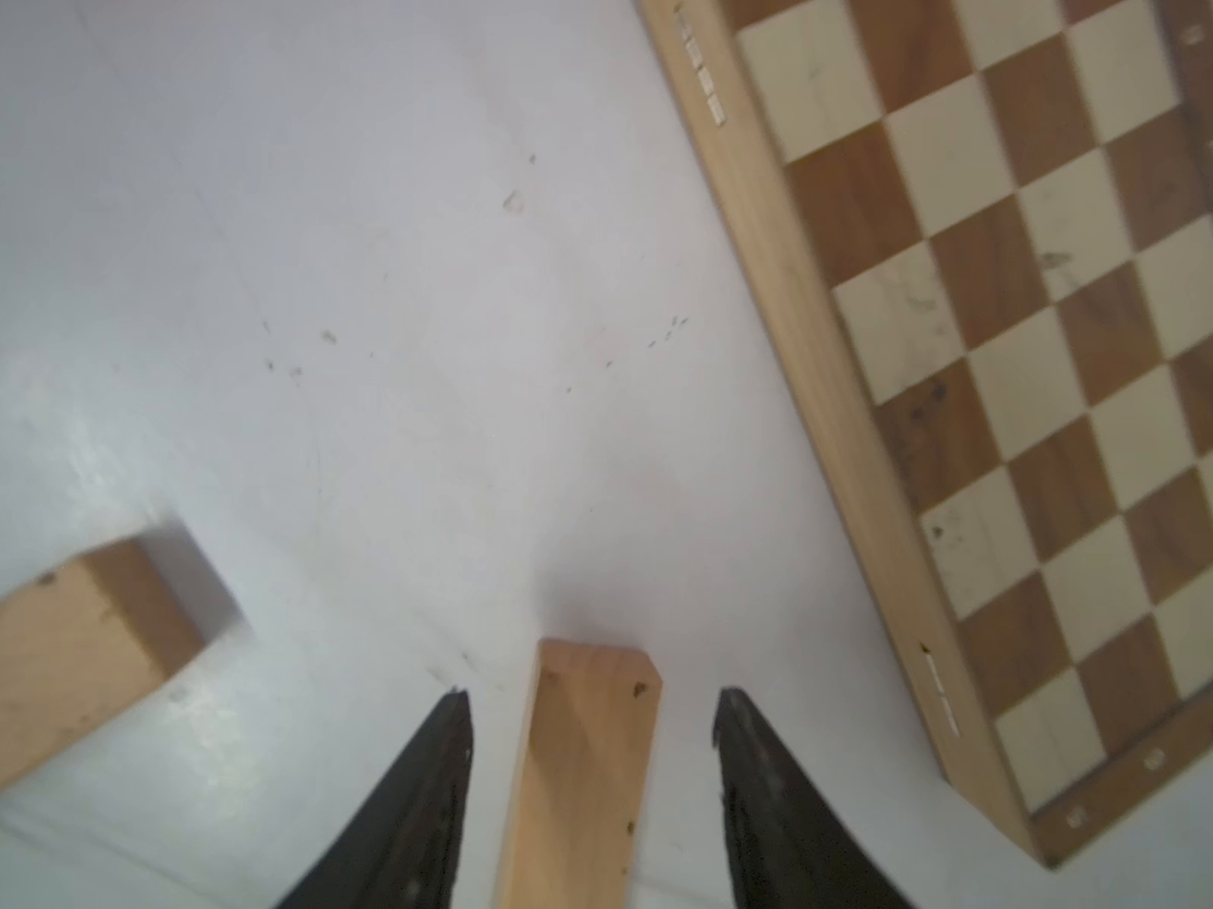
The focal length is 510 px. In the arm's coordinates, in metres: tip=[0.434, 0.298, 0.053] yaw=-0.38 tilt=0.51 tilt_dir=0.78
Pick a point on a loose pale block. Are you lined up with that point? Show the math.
Loose pale block: at (590, 770)
Spot straight below the gripper: (579, 690)
Offset right in the image ≈ 0.002 m
Offset up in the image ≈ -0.016 m
Image right, in the arm's axes = (cos(yaw), sin(yaw)) = (cos(-0.38), sin(-0.38)) = (0.929, -0.371)
Image up, in the arm's axes = (-sin(yaw), cos(yaw)) = (0.371, 0.929)
Move = offset right × image right + offset up × image up = 0.002 × (0.929, -0.371) + (-0.016) × (0.371, 0.929) = (-0.004, -0.016) m
New position = tip + move = (0.434, 0.298) + (-0.004, -0.016) = (0.430, 0.282) m
Distance to move = √((-0.004)² + (-0.016)²) = 0.016 m
Lined up (within 0.02 m)? 0.016 < 0.02, so yes
